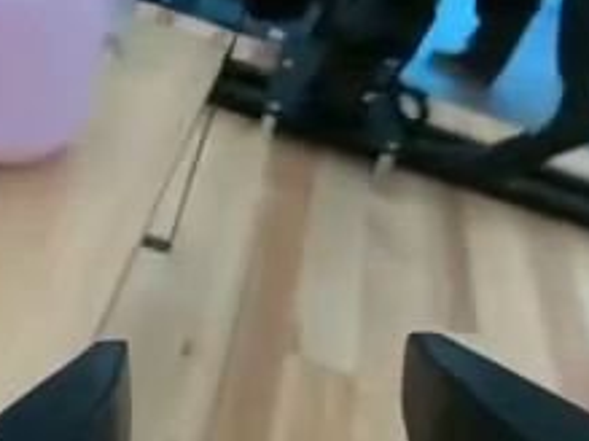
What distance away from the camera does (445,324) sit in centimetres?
63.4

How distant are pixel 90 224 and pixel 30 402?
255mm

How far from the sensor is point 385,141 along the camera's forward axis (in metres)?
0.80

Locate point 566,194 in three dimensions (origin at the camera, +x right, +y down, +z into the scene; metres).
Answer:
(0.248, -0.024, 0.846)

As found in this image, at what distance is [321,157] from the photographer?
2.586ft

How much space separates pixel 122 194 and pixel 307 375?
0.733 feet

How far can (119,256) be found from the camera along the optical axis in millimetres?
320

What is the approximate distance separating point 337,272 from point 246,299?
0.09 m

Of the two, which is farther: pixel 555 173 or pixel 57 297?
pixel 555 173

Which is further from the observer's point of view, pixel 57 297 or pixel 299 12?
pixel 299 12

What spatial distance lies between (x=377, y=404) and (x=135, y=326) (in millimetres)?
154

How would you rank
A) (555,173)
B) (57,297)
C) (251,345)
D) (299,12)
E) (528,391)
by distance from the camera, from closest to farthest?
1. (528,391)
2. (57,297)
3. (251,345)
4. (299,12)
5. (555,173)

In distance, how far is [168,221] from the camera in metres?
0.62

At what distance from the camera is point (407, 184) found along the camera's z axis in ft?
2.63

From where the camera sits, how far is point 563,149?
0.81 meters

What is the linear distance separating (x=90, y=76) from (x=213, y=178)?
353 mm

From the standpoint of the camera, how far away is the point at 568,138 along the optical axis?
0.81 metres

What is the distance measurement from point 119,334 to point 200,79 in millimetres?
156

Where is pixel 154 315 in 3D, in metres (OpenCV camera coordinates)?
(-0.087, 0.059, 0.531)

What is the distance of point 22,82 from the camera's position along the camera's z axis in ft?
1.01

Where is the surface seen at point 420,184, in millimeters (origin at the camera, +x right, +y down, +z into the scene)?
(111, -33, 813)

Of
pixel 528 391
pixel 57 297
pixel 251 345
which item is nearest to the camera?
pixel 528 391
